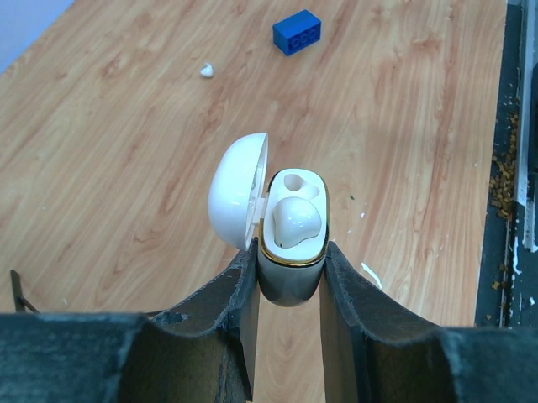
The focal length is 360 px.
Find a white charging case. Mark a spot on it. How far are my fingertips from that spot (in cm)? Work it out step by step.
Where the fingertips would meet: pixel (292, 247), depth ≈ 14.9 cm
White charging case: pixel (240, 207), depth ≈ 10.2 cm
Ahead = object depth - fingertip depth = 10.2 - 14.9 = -4.7 cm
Right of the fingertips ≈ -1.4 cm
Down from the fingertips ≈ -1.7 cm
Total distance = √(ahead² + right² + down²) = √((-4.7)² + (-1.4)² + (-1.7)²) = 5.2 cm
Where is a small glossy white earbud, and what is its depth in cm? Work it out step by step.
Location: (298, 218)
Opposite edges: (296, 196), (299, 243)
Apparent size = √((299 - 296)² + (243 - 196)²) = 47 px
Real size ≈ 1.5 cm
Distance = focal length · real size / apparent size = 360 · 1.5 / 47 = 11.5 cm
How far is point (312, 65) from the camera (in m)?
0.54
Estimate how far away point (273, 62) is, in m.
0.54
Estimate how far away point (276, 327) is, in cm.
36.7
